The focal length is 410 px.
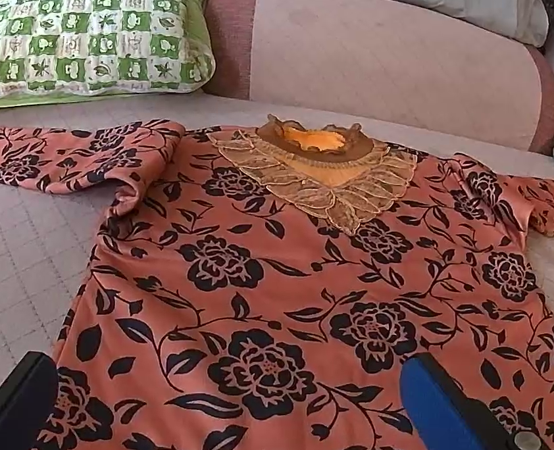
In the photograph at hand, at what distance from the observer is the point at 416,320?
33.1 cm

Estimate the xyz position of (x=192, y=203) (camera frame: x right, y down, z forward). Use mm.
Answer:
(-88, -22, 414)

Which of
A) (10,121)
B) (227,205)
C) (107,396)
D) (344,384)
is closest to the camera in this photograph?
(107,396)

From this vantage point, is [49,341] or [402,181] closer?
[49,341]

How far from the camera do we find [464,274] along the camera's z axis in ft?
1.307

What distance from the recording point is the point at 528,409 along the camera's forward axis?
10.66 inches

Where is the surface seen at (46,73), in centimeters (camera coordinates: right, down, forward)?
(-34.8, -24.0, 51.7)

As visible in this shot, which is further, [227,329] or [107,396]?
[227,329]

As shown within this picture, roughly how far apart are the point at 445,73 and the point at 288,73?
32.6cm

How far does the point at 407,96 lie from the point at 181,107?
0.435m

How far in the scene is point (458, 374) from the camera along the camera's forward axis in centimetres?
29.3

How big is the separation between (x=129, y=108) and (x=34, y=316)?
413 millimetres

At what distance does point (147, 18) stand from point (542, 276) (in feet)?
2.230

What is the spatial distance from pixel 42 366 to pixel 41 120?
575 millimetres

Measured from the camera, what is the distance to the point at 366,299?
347mm

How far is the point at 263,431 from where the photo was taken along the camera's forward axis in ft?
0.761

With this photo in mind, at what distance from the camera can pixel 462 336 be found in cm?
32.6

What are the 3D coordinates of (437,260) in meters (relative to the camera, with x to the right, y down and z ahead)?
(0.173, 0.037, 0.410)

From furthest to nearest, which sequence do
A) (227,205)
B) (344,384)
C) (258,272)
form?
(227,205), (258,272), (344,384)

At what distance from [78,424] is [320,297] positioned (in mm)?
215

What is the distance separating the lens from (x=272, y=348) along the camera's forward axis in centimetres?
28.4

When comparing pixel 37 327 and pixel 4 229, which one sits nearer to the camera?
pixel 37 327

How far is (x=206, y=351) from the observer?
10.54 inches
